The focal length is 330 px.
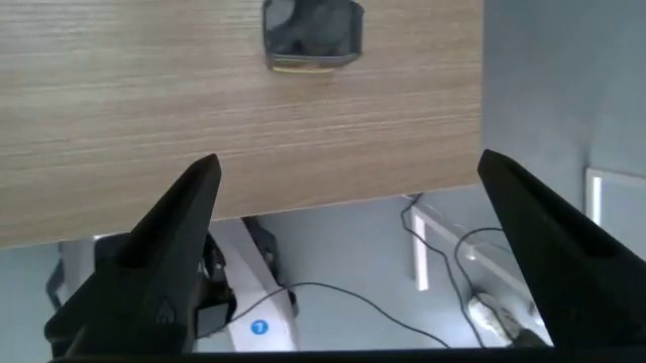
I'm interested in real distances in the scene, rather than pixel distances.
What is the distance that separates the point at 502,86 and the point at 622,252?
1279mm

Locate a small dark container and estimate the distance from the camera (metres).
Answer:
[313,35], 0.191 metres

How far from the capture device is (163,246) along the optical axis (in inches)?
3.13

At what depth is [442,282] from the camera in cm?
123.6

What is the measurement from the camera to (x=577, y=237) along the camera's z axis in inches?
3.25

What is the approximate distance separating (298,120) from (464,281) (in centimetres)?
118.4

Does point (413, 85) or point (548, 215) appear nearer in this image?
point (548, 215)

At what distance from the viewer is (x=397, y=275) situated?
1203 millimetres

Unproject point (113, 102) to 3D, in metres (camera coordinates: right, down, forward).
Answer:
(-0.182, -0.066, 0.283)

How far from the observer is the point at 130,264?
76mm

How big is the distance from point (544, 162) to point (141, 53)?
4.622 feet

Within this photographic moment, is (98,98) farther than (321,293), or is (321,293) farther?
(321,293)

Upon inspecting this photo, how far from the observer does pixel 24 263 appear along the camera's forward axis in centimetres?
97.0

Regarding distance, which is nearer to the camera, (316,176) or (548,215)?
(548,215)

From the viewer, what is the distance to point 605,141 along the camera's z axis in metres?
1.288

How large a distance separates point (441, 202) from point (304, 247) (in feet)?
1.701

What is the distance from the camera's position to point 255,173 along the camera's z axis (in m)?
0.316

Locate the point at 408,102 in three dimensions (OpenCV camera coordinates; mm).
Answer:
(84, -76, 325)
